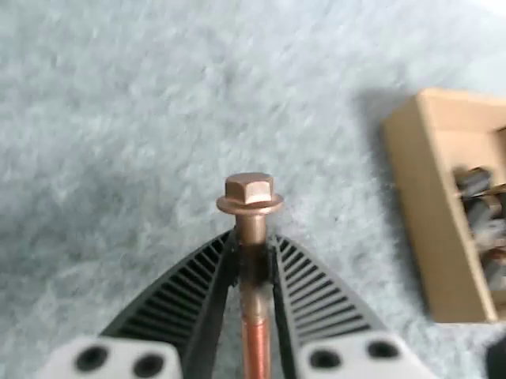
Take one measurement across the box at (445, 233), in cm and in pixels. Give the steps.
True size ≈ 15.6 cm
Opposite edges: (445, 90), (445, 321)
Size in pixels = 321 - 90 = 231 px
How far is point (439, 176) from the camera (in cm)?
22.2
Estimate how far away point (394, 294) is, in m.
0.23
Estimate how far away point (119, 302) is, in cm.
16.7
